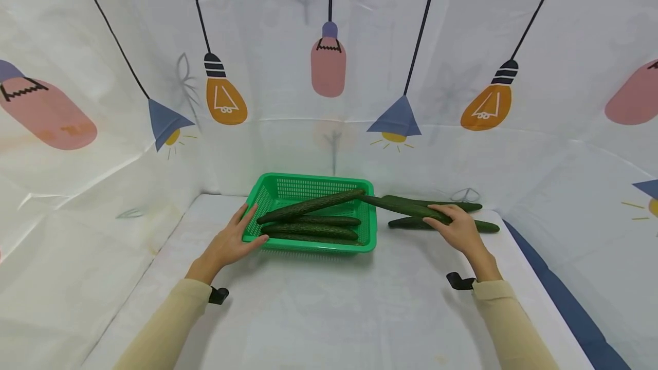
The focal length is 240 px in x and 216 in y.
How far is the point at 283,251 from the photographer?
635 millimetres

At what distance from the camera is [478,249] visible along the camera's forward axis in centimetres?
47.8

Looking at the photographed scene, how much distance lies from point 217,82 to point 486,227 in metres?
0.831

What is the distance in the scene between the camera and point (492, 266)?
17.95 inches

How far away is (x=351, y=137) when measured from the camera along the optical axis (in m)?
0.631

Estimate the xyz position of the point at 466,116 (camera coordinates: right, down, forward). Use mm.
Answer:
(330, -185, 565)

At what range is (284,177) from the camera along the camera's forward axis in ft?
2.430

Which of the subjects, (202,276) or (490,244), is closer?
(202,276)

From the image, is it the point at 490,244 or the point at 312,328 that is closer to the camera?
the point at 312,328

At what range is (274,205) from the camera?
77.0 centimetres

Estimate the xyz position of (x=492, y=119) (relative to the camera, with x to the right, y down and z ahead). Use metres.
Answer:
(0.392, -0.179, 0.566)

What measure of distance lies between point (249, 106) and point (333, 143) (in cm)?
23.4

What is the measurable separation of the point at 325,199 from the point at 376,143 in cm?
23.0

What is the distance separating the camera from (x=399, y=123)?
22.91 inches

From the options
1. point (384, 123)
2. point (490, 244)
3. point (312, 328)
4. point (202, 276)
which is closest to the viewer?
point (202, 276)

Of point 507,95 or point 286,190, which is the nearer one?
point 507,95

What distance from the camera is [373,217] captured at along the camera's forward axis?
0.616m

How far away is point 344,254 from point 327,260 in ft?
0.161

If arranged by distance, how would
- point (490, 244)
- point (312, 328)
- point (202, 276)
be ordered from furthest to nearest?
point (490, 244)
point (312, 328)
point (202, 276)

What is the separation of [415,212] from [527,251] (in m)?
0.378

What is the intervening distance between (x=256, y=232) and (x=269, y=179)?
187mm

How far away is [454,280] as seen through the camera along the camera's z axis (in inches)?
19.82

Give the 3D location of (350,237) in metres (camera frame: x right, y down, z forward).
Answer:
(0.058, 0.158, 0.649)
